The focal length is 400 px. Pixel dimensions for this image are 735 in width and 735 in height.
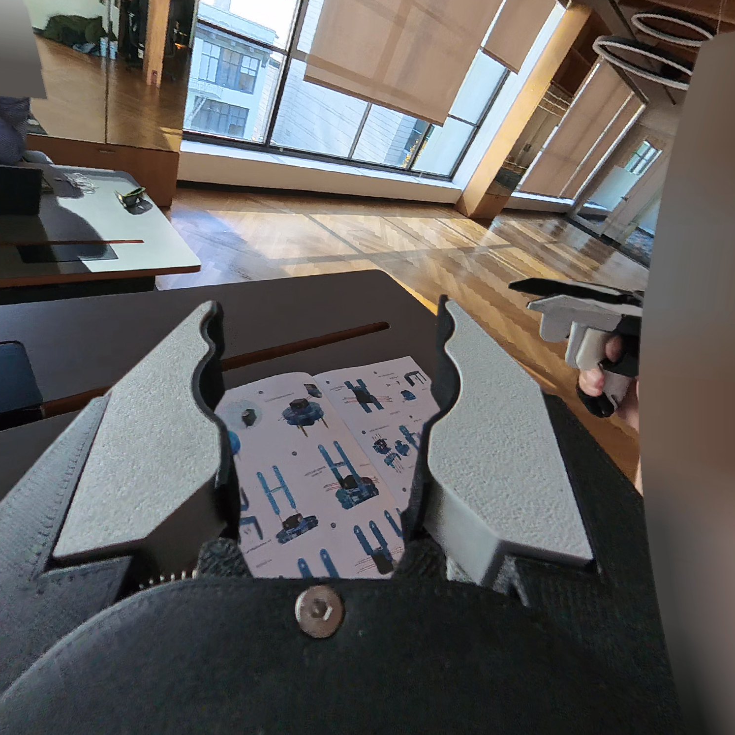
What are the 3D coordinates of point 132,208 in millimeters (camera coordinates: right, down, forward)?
(-940, -640, 1450)

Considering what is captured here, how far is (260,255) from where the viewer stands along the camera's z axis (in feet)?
9.546

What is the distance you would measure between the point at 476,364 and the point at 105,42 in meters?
2.938

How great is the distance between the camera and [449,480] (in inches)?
2.92

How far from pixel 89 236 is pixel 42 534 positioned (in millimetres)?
1540

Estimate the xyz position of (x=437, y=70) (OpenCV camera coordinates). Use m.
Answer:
(0.776, -3.363, 4.275)

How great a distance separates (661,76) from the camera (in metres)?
3.081

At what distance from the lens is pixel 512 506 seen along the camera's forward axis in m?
0.071

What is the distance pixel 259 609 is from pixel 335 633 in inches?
0.39

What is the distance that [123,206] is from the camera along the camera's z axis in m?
1.431

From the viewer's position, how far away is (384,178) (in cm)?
484.1

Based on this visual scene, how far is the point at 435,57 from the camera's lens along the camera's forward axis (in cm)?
412.8

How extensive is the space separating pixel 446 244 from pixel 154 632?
17.006 feet

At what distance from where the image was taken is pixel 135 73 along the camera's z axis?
2.091 metres

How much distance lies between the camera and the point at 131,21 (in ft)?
6.300

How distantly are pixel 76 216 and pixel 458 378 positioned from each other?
1666 millimetres

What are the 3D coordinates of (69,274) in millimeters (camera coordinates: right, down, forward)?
(-886, -280, 1079)

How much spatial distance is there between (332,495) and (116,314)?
357 millimetres
